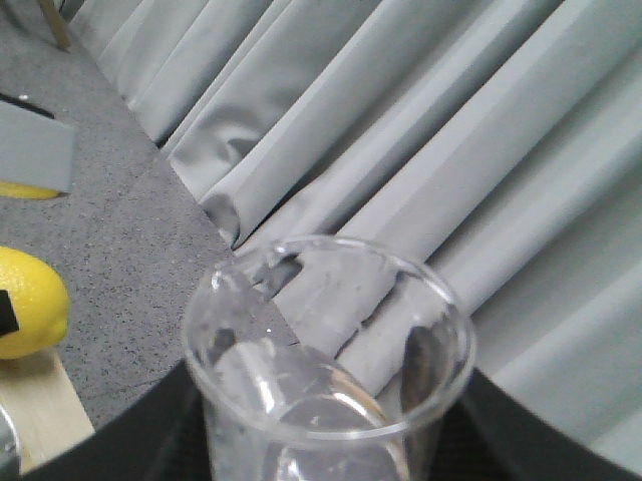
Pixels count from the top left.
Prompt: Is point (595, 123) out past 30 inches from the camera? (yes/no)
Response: No

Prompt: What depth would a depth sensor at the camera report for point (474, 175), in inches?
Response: 20.9 inches

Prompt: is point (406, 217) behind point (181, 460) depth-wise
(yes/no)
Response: Yes

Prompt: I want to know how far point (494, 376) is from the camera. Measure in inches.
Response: 20.0 inches

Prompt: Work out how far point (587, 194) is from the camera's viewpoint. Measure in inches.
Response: 19.0 inches

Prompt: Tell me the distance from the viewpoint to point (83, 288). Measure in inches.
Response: 17.3 inches

